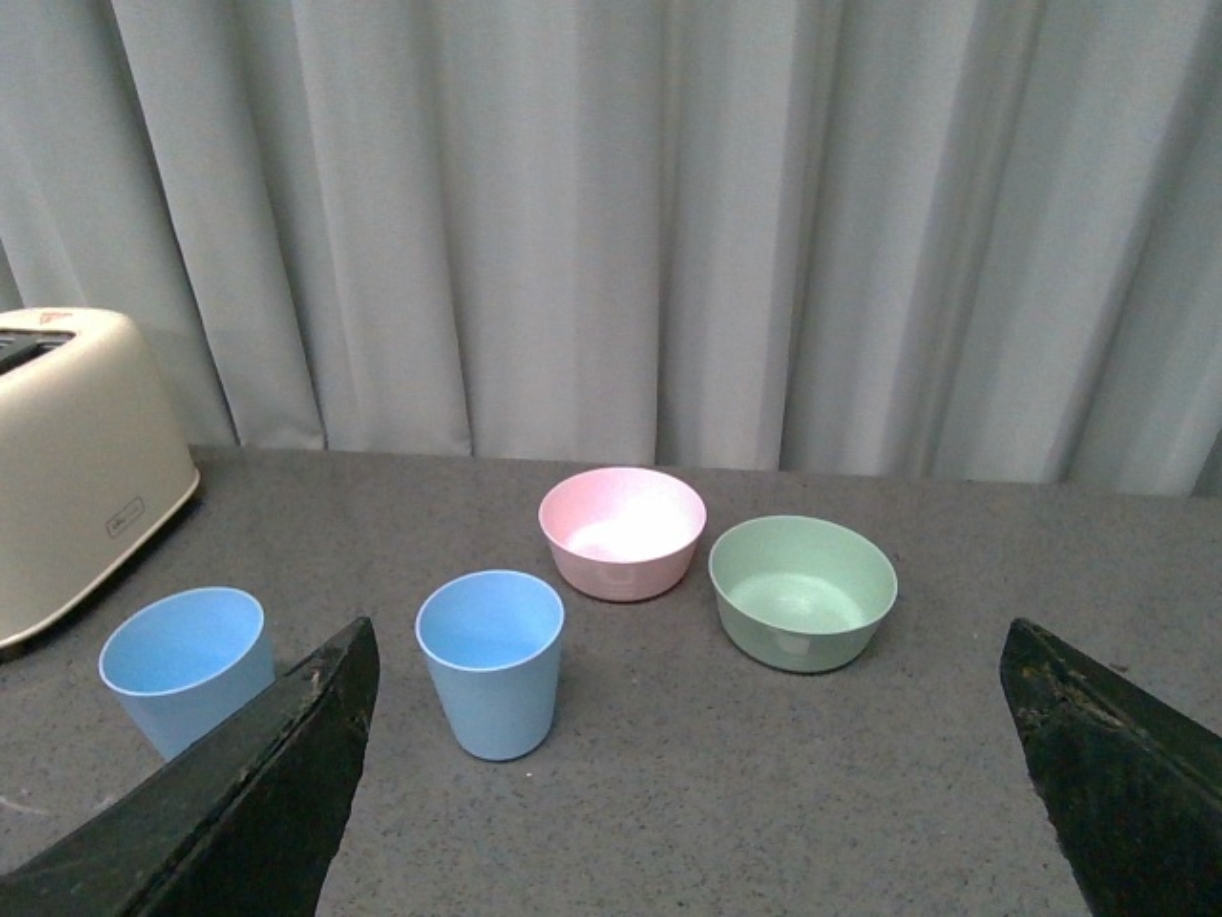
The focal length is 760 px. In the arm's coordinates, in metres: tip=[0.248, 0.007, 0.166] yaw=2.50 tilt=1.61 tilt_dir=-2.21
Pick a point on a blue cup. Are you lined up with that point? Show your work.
Blue cup: pixel (489, 629)
Spot straight below the gripper: below the image
Offset right in the image: about -0.086 m
Offset up in the image: about 0.262 m
Image right, in the arm's axes = (cos(yaw), sin(yaw)) = (cos(2.50), sin(2.50)) = (-0.801, 0.598)
Image up, in the arm's axes = (-sin(yaw), cos(yaw)) = (-0.598, -0.801)
Move = offset right * image right + offset up * image up = -0.086 * (-0.801, 0.598) + 0.262 * (-0.598, -0.801) = (-0.088, -0.261) m
Goal = tip + move = (0.248, 0.007) + (-0.088, -0.261) = (0.160, -0.254) m
Distance to move = sqrt((-0.088)^2 + (-0.261)^2) = 0.275 m
Lined up (within 0.02 m)? 0.275 >= 0.02, so no
